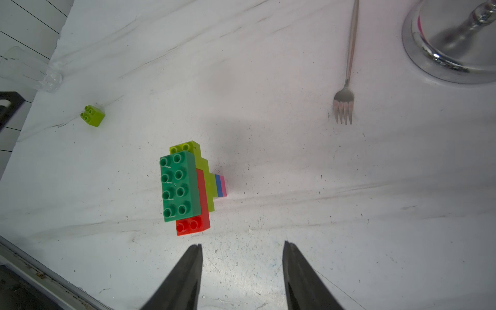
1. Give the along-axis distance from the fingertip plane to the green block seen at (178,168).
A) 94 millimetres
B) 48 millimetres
A)
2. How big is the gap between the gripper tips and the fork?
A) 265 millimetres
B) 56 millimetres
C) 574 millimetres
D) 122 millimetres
A)
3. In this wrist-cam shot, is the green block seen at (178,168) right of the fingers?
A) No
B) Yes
A)
